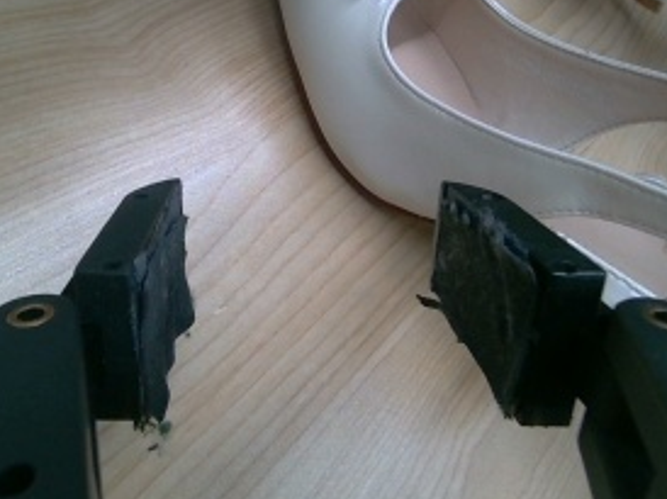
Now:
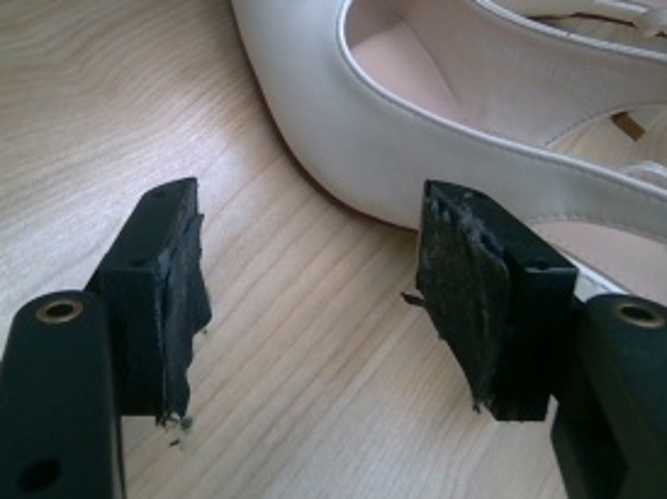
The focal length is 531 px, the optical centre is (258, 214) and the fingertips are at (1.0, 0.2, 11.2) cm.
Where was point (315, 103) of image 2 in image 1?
[355, 99]
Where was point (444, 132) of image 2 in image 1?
[474, 132]
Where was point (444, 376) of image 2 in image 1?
[450, 362]
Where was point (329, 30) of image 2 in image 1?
[373, 34]
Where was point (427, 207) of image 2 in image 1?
[445, 209]
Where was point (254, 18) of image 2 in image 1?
[301, 18]
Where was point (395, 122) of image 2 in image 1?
[429, 121]
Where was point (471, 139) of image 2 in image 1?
[498, 140]
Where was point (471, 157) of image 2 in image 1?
[496, 155]
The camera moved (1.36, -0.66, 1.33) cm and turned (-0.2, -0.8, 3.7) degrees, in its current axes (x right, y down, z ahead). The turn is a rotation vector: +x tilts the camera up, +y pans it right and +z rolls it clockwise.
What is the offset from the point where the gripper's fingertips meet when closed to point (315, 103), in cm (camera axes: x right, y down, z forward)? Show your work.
Match in image 1: (355, 99)
Lens distortion: small
With the camera's turn undone = (355, 99) rotated by (0.2, 0.8, -3.7) degrees = (355, 90)
Disparity in x = 355 − 315 = 40 px
Pixels from centre = 355 − 258 = 97 px
Depth = (focal length × move right − pixels from centre × move ahead) ÷ disparity = (531 × 1.36 − 97 × 1.33) ÷ 40 = (722.16 − 129.01) ÷ 40 = 593.15 ÷ 40 = 14.8 cm
Right of the camera = (x − centre x) × depth ÷ focal length = (315 − 258) × 14.8 ÷ 531 = 1.6 cm
Down from the camera = (y − centre y) × depth ÷ focal length = (103 − 214) × 14.8 ÷ 531 = -3.1 cm
From the fingertips = (right, down, depth) − fingertips = (1.6, -3.1, 14.8) − (1.0, 0.2, 11.2) = (0.6, -3.3, 3.6) cm
If I closed now, would that point be between the fingertips? no
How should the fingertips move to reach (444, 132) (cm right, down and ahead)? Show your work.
Match in image 1: (474, 132)
Lens distortion: small
With the camera's turn undone = (474, 132) rotated by (0.2, 0.8, -3.7) degrees = (477, 116)
Disparity in x = 477 − 444 = 33 px
Pixels from centre = 477 − 258 = 219 px
Depth = (focal length × move right − pixels from centre × move ahead) ÷ disparity = (531 × 1.36 − 219 × 1.33) ÷ 33 = (722.16 − 291.27) ÷ 33 = 430.89 ÷ 33 = 13.1 cm
Right of the camera = (x − centre x) × depth ÷ focal length = (444 − 258) × 13.1 ÷ 531 = 4.6 cm
Down from the camera = (y − centre y) × depth ÷ focal length = (132 − 214) × 13.1 ÷ 531 = -2.0 cm
From the fingertips = (right, down, depth) − fingertips = (4.6, -2.0, 13.1) − (1.0, 0.2, 11.2) = (3.6, -2.2, 1.9) cm
If I closed now, would that point be between the fingertips? no
